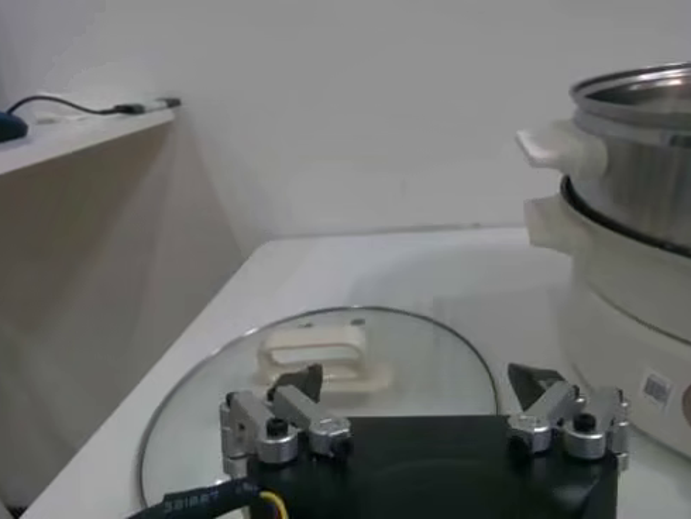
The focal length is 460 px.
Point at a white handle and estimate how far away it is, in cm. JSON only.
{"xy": [561, 148], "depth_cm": 28.7}
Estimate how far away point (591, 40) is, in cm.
56.3
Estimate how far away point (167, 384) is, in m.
0.43
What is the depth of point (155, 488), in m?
0.32
